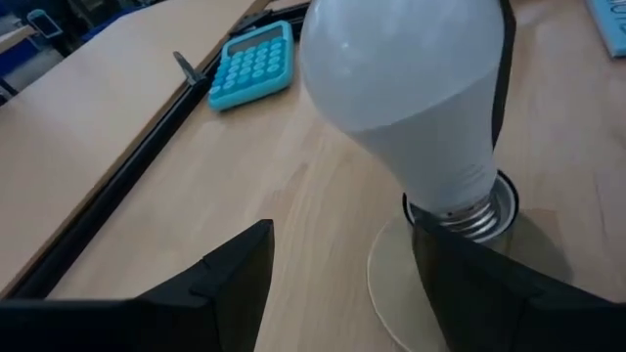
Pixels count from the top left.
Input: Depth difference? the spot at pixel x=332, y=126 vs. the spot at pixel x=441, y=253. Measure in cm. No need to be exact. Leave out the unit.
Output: 21
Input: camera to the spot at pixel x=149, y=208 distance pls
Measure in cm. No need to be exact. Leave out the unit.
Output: 31
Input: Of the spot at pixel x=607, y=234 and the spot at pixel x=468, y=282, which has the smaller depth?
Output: spot at pixel x=468, y=282
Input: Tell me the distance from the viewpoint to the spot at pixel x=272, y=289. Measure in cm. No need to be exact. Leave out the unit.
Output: 20
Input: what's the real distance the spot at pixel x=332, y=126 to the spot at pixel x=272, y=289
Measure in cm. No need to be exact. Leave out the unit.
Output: 16
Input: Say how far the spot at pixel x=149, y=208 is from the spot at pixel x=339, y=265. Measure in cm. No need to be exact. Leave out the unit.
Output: 21
